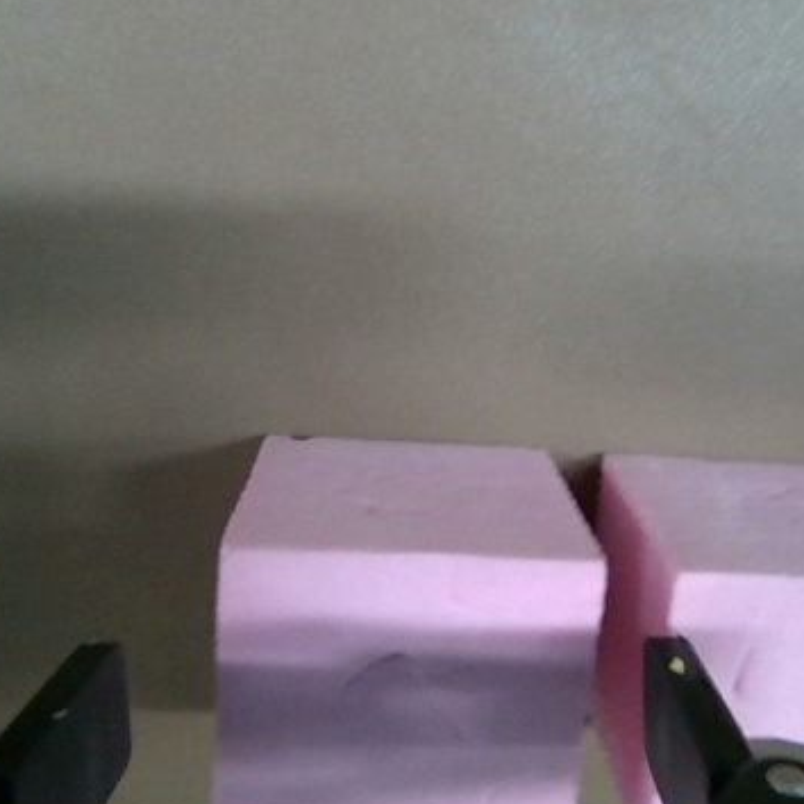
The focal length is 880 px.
Question: What offset, measured in the gripper's frame, separates the fingertips from the pink block at [412, 587]? A rough figure will do.
Answer: 0.01 m to the right, 0.02 m up and 0.02 m back.

